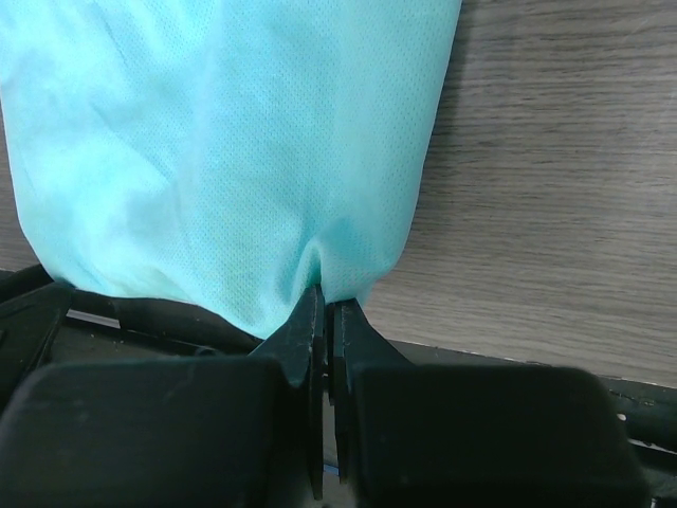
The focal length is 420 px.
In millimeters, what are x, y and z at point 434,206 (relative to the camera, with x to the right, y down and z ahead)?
(39, -19, 170)

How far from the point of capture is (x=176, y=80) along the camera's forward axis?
165mm

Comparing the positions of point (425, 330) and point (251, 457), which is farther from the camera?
point (425, 330)

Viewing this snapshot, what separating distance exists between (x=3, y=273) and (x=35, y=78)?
190mm

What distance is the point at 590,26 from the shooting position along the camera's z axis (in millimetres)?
129

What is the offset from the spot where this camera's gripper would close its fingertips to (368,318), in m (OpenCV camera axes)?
(0.017, 0.014, 0.054)

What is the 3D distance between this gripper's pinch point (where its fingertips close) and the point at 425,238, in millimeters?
54

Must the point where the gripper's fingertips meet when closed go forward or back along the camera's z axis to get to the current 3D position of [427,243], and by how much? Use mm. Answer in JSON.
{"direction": "forward", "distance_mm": 28}

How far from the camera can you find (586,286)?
0.160m

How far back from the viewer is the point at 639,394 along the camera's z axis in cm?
17.2

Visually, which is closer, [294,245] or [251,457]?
[251,457]

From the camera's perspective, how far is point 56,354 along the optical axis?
1.059 ft

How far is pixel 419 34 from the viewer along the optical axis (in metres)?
0.127

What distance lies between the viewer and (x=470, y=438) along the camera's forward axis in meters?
0.031

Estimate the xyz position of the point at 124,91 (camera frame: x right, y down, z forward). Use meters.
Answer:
(-0.093, -0.069, 0.176)

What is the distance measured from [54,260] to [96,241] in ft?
0.161

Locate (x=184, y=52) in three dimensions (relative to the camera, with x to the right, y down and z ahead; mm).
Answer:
(-61, -79, 161)

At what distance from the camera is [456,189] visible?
16.4 centimetres

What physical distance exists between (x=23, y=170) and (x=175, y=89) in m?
0.109

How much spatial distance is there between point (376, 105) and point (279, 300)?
0.256 feet

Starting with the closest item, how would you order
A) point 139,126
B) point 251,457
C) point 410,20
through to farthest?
point 251,457
point 410,20
point 139,126

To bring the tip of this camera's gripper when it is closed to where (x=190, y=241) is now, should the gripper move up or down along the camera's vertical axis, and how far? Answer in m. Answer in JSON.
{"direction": "up", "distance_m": 0.023}

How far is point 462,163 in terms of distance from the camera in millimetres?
159

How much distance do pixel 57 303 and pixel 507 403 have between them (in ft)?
0.876

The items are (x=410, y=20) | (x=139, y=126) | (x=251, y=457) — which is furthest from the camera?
(x=139, y=126)

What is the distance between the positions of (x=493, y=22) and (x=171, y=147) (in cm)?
13.0
